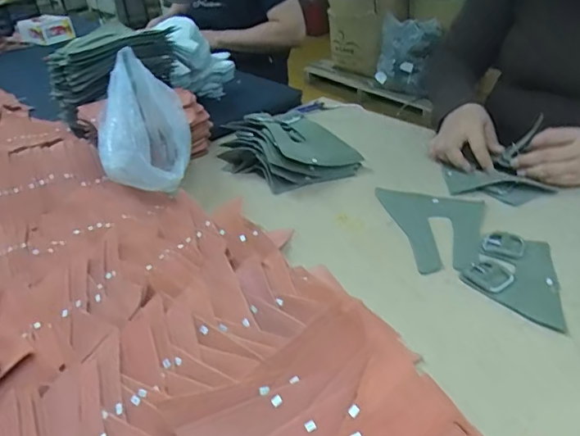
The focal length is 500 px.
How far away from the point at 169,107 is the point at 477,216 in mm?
495

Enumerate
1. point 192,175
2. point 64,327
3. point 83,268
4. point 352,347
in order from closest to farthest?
point 352,347 → point 64,327 → point 83,268 → point 192,175

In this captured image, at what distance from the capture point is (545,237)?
2.029 feet

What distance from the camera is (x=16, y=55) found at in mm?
1488

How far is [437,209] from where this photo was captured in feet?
2.277

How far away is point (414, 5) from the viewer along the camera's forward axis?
8.768 feet

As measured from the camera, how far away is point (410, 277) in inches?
22.73

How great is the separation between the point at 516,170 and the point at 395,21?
203.7 cm

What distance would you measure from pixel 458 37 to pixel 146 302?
0.748 metres

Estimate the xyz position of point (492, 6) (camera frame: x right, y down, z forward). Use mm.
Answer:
(356, -372, 871)

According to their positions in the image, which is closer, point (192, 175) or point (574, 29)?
point (574, 29)

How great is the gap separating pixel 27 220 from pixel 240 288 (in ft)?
1.259

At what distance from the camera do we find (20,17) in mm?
1553

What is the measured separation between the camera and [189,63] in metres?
0.950

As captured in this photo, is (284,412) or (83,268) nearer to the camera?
(284,412)

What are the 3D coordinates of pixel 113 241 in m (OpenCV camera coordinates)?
(-0.211, 0.028, 0.592)

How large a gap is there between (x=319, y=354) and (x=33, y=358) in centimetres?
25.7

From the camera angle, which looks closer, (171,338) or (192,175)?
(171,338)

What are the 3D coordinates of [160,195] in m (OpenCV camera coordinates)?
(-0.192, -0.033, 0.737)

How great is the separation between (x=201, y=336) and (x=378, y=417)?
0.166 m

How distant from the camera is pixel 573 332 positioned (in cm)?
49.5

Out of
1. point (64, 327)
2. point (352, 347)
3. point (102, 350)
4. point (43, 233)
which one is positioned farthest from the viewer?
point (43, 233)

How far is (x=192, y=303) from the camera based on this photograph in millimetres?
464
